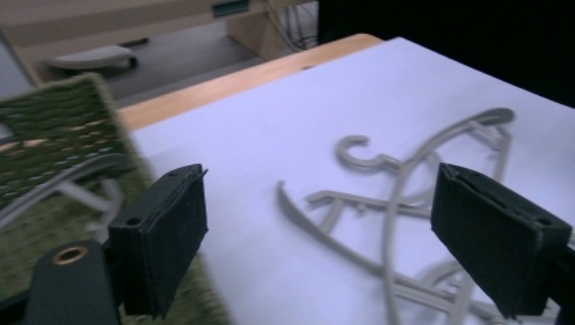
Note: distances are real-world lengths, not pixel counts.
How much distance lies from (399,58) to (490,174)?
0.319 meters

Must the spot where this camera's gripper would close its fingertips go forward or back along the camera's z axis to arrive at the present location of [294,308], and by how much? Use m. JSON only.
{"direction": "forward", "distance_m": 0.135}

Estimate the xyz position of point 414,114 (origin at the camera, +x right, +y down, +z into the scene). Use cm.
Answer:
(19.6, -7.5, 45.7)

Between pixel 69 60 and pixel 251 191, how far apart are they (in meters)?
1.718

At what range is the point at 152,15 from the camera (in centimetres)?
129.7

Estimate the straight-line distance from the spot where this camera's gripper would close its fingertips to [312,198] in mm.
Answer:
211

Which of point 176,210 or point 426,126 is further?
point 426,126

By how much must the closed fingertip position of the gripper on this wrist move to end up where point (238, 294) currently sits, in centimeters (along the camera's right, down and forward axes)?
(-5.3, 10.8, 14.2)

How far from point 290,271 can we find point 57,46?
1.365 metres

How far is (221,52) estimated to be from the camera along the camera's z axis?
1.909m

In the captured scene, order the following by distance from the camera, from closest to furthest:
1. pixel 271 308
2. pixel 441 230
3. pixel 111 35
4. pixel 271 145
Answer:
1. pixel 441 230
2. pixel 271 308
3. pixel 271 145
4. pixel 111 35

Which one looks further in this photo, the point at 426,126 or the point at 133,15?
the point at 133,15

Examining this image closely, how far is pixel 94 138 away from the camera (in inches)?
12.28

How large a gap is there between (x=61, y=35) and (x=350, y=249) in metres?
1.383

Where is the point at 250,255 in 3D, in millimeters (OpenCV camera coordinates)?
(-36, 89, 281)

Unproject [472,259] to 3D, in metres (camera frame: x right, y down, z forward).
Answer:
(0.050, 0.027, 0.080)

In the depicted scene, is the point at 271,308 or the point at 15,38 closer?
the point at 271,308

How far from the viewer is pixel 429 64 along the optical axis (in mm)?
579

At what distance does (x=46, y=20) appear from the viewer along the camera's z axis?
1075mm

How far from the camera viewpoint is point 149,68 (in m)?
1.721

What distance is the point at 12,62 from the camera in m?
1.059

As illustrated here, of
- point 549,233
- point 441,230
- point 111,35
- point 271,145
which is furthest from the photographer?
point 111,35

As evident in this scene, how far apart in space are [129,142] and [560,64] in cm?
102.6

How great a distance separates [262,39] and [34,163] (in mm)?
1725

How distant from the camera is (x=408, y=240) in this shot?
29.9cm

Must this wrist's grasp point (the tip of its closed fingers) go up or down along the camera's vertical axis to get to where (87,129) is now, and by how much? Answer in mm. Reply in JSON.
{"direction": "up", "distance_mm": 42}

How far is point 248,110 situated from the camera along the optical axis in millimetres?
449
